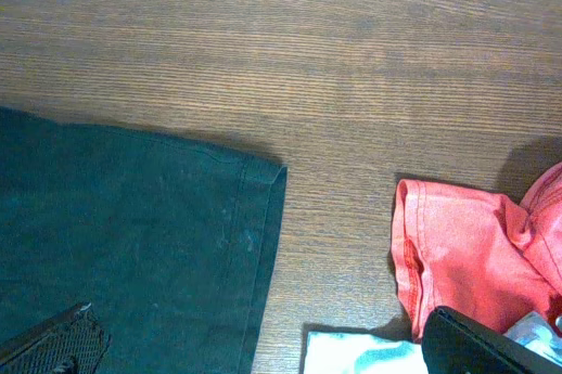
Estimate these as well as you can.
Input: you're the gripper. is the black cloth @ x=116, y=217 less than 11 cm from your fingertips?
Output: no
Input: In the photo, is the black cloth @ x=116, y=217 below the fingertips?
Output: no
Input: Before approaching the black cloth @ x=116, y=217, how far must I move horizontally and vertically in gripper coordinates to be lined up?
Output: 10.3 cm left / 4.7 cm down
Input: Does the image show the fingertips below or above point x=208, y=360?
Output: above
